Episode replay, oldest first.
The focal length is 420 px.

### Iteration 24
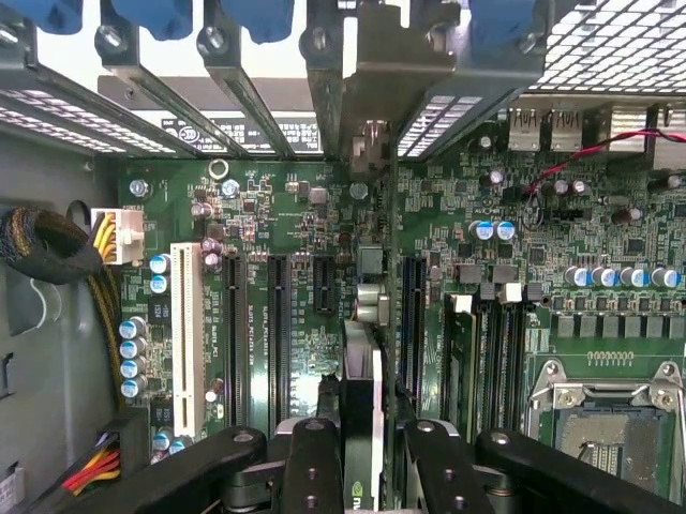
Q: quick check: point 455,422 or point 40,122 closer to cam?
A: Point 40,122
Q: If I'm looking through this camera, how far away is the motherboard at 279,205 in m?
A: 0.193 m
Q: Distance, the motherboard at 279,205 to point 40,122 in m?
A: 0.093 m
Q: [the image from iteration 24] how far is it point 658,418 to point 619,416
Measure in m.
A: 0.019 m

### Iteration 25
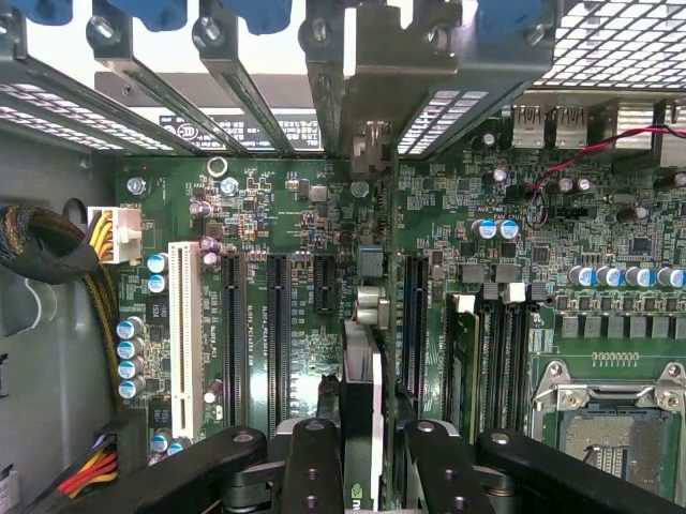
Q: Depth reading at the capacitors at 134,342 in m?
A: 0.189 m
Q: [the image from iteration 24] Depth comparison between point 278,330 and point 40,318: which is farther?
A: Point 278,330
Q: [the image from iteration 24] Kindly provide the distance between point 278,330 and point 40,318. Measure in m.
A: 0.093 m
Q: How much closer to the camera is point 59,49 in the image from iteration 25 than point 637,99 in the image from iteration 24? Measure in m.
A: 0.073 m
